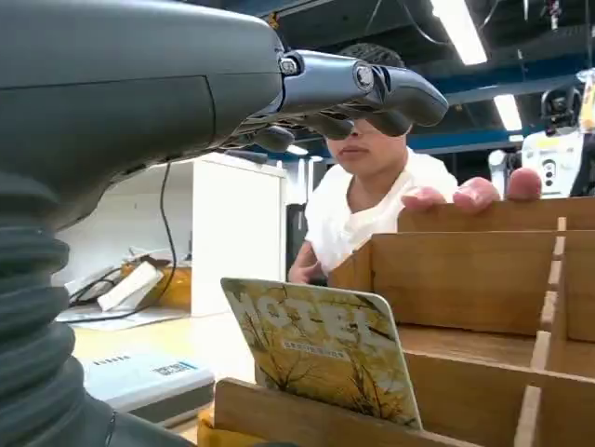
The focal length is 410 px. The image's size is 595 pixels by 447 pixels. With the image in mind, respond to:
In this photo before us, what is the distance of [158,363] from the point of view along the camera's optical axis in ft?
0.900

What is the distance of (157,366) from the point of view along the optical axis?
269mm

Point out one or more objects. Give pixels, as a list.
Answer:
- card [323, 349]
- wooden box [499, 290]

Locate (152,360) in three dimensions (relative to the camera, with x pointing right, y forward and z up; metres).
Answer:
(-0.097, 0.280, -0.092)

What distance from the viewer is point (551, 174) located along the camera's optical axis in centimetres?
158.6

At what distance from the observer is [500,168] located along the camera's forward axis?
1765 mm

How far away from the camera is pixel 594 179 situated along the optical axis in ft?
5.144

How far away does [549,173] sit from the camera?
159.0 cm

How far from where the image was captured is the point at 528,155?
5.420ft

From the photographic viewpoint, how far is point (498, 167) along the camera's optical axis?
1.776 m
